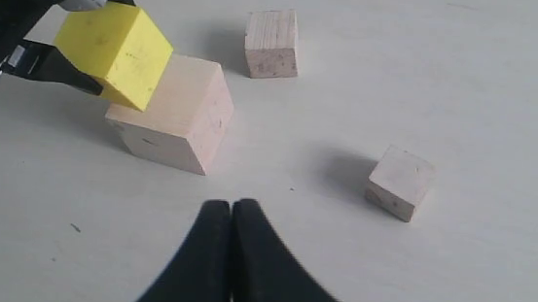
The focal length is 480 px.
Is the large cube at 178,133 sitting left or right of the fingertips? Left
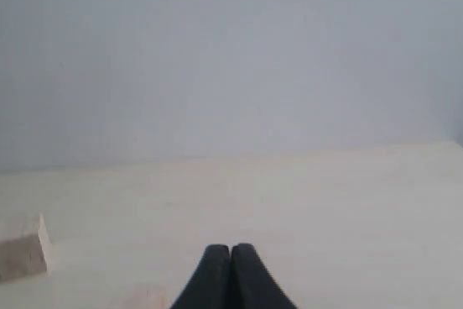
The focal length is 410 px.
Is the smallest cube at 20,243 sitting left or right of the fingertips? Left
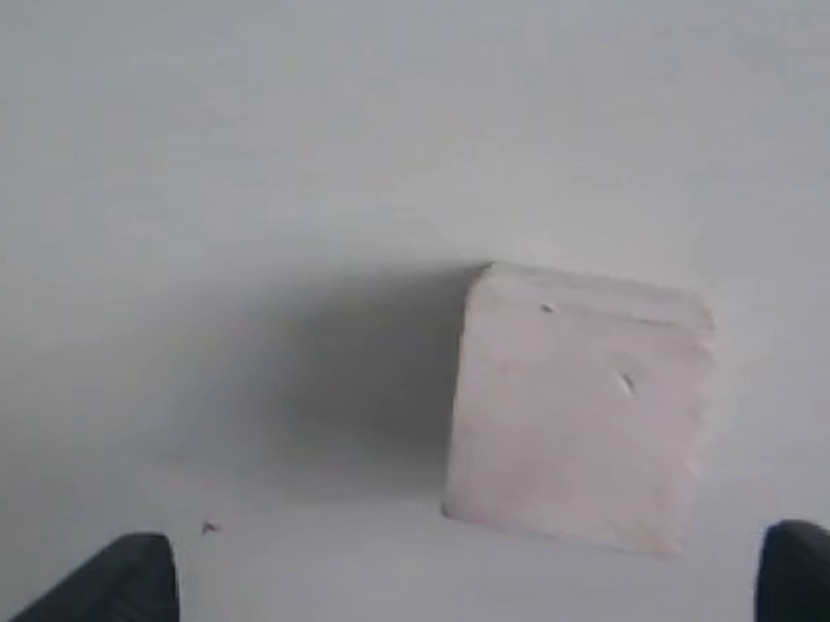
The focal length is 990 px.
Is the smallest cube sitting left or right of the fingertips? Right
